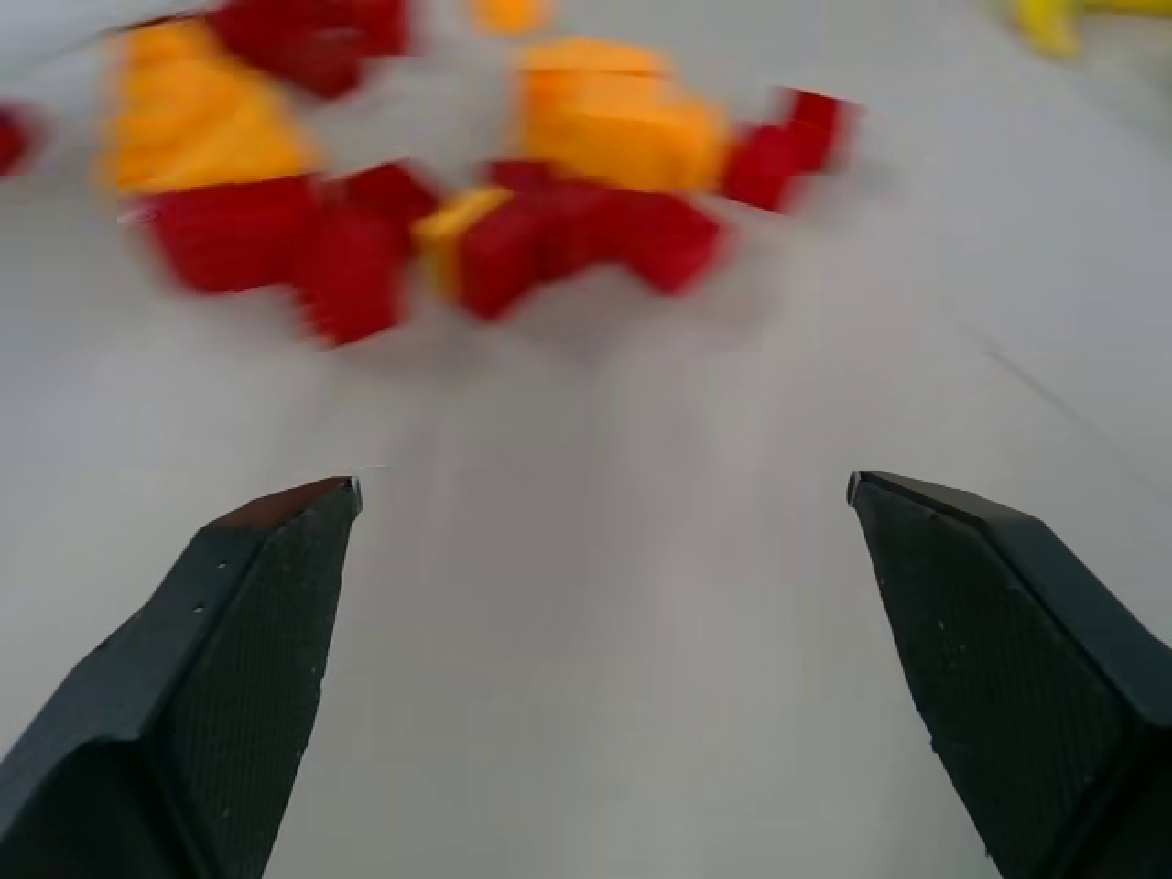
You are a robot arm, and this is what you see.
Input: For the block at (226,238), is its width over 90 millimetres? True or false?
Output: False
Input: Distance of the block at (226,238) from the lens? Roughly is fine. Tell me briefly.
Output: Approximately 236 millimetres.
